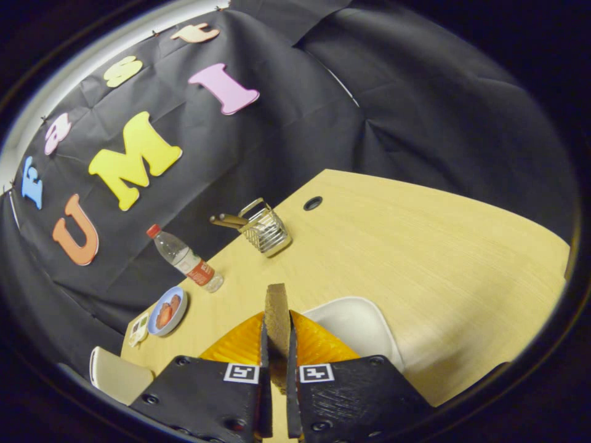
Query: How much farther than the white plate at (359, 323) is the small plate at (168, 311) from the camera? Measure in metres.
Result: 0.220 m
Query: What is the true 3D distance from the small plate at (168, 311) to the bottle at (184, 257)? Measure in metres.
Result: 0.225 m
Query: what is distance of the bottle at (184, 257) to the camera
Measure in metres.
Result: 0.382 m
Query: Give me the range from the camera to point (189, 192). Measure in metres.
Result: 0.648 m
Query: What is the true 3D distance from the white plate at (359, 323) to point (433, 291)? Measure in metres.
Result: 0.101 m
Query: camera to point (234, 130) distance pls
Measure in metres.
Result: 0.628 m
